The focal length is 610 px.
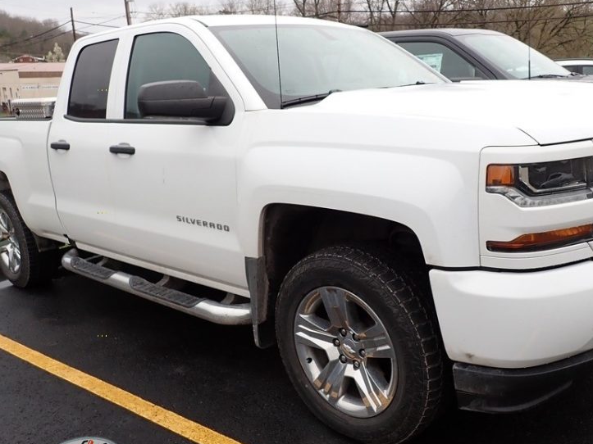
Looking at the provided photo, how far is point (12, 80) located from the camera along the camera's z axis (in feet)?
232

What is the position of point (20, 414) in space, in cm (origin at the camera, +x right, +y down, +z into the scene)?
(-148, 103, 335)

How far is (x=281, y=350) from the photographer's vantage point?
3.01m

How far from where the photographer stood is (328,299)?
2714 millimetres

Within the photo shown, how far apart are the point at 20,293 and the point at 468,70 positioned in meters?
4.79

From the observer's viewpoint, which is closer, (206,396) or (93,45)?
(206,396)

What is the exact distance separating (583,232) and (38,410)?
2.90 meters

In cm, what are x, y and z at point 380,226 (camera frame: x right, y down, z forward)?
(39, 2, 279)

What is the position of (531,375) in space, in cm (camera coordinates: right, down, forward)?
(87, 57, 222)

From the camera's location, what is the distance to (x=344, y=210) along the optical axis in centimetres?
254

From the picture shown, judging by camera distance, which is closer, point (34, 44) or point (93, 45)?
point (93, 45)

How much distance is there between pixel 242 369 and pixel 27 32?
71.8 m

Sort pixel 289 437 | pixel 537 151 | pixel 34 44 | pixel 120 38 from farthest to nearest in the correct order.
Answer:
pixel 34 44 > pixel 120 38 > pixel 289 437 > pixel 537 151

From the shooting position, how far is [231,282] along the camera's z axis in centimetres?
331

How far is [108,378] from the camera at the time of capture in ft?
12.1

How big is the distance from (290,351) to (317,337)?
204 mm

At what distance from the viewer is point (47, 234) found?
4.86 m

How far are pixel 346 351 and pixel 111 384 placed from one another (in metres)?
1.60

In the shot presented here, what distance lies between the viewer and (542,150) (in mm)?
2127

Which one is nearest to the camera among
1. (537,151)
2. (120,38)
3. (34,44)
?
(537,151)

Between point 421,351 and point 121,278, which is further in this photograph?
point 121,278

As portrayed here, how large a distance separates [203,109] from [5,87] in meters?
76.1

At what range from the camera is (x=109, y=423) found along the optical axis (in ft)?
10.4
